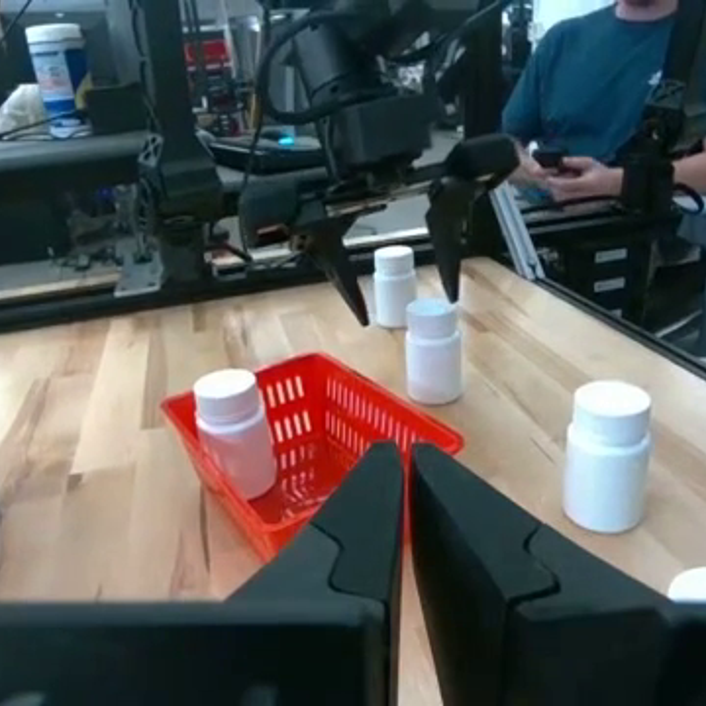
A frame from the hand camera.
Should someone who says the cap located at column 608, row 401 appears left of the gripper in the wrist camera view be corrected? yes
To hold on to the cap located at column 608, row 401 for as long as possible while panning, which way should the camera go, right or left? right
